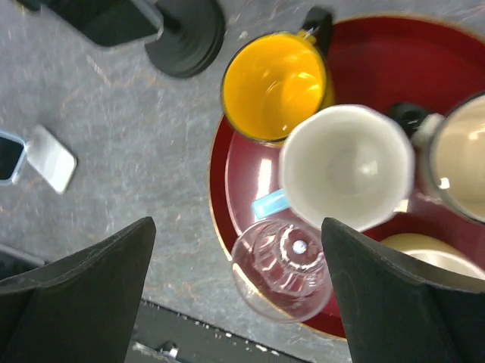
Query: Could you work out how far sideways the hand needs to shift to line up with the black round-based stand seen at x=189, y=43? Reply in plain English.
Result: The arm's lateral step to align the jaws with the black round-based stand seen at x=189, y=43 is 5.6 centimetres left.
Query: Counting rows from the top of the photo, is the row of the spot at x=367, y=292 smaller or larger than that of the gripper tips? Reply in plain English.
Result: The row number is larger for the spot at x=367, y=292.
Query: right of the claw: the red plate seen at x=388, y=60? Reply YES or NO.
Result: YES.
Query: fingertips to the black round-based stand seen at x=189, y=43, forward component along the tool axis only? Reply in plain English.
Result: The axial distance from the jaws to the black round-based stand seen at x=189, y=43 is 26.7 centimetres.
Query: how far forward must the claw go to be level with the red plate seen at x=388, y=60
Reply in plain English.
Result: Looking down the gripper's axis, the fingertips are behind the red plate seen at x=388, y=60 by 18.7 centimetres.
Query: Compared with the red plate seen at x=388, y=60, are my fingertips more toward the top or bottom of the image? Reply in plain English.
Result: The fingertips are closer to the bottom edge than the red plate seen at x=388, y=60.
